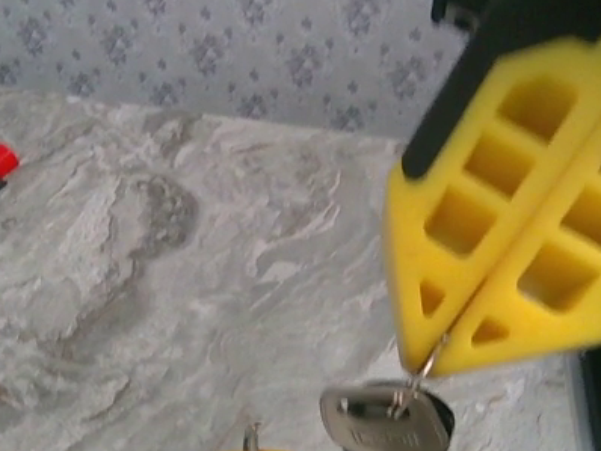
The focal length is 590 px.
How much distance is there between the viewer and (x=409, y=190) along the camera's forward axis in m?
0.112

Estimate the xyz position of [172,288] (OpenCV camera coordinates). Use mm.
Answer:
(-95, 47, 432)

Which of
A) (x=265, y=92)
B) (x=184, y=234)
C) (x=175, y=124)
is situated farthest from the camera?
(x=265, y=92)

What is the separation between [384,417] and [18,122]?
611 mm

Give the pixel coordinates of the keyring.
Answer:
(251, 444)

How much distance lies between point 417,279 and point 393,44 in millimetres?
584

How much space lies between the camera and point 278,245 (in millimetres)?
481

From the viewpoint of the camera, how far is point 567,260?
0.106 metres

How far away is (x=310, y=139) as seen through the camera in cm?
61.7

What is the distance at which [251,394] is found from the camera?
0.362 m

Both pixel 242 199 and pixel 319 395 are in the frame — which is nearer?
pixel 319 395

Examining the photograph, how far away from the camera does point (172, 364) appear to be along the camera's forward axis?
0.376 metres

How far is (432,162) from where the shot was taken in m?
0.110

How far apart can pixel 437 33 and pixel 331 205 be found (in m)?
0.239

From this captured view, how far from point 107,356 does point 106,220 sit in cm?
15.1

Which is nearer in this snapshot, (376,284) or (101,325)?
(101,325)

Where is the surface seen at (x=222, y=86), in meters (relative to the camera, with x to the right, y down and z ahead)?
(-0.095, -0.167, 0.723)

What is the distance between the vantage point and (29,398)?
1.132 ft
